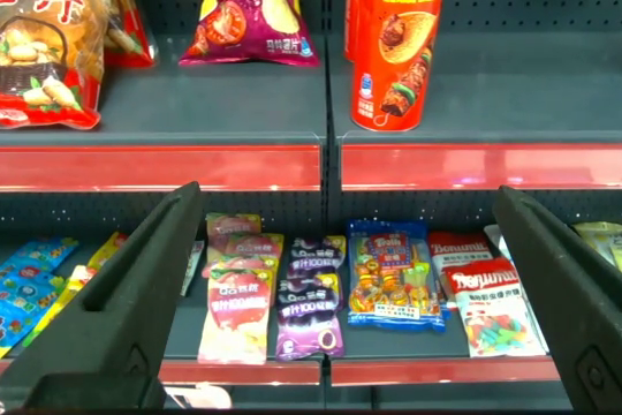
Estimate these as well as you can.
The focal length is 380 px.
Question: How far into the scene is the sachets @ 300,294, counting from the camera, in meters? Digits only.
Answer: 0.681

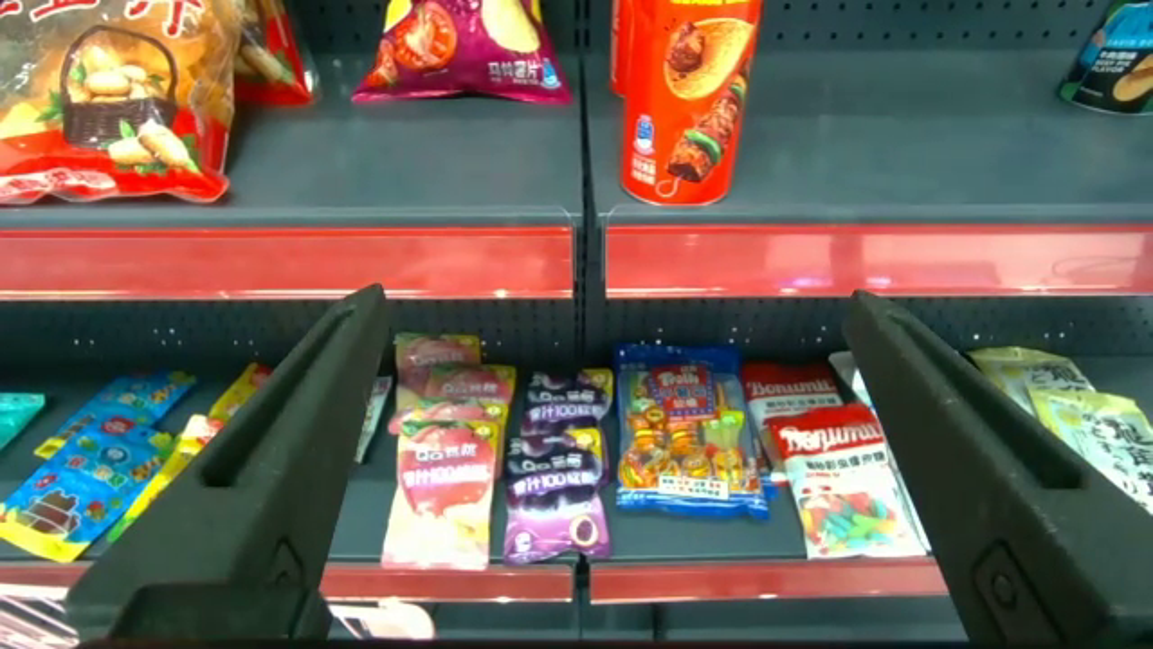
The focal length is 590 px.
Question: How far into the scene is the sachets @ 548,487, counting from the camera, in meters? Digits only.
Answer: 0.649

